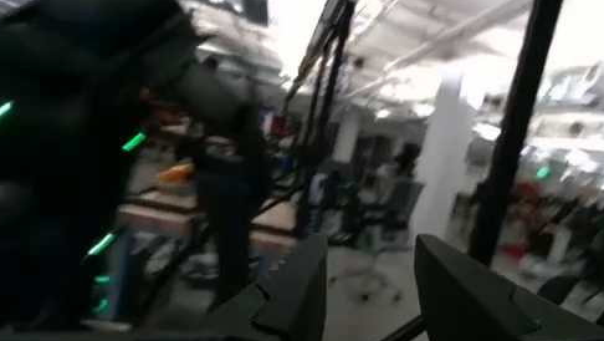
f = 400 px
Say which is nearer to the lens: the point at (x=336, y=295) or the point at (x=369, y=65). The point at (x=336, y=295)
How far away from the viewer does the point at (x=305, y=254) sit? 0.09 metres
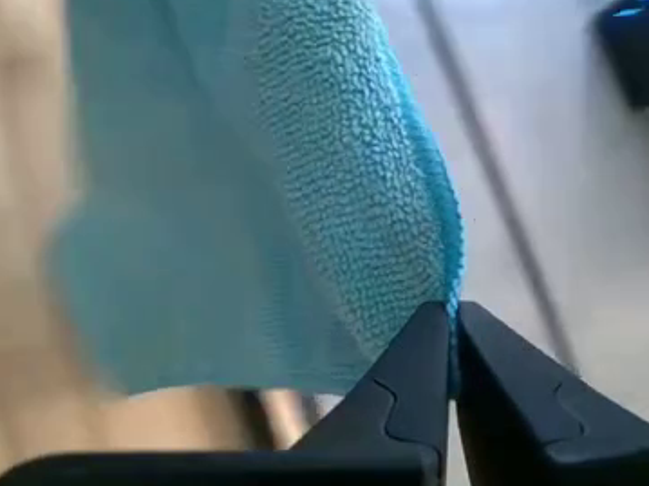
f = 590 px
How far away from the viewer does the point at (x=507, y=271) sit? 1.76 metres
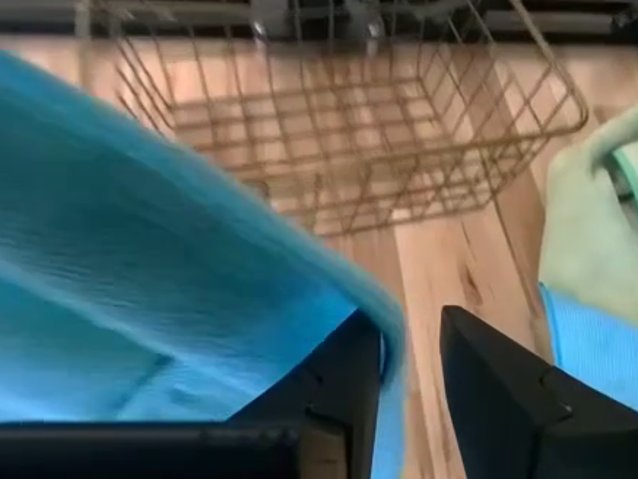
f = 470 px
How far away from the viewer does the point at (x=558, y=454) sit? 0.05 metres
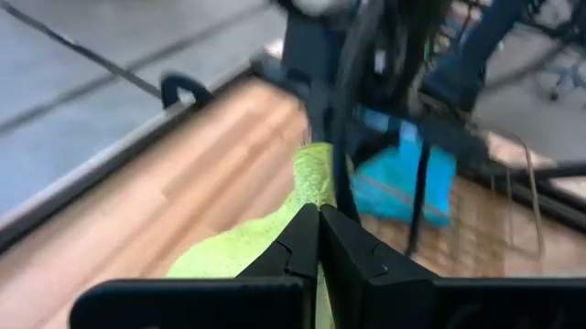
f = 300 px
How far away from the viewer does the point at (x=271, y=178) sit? 0.44 metres
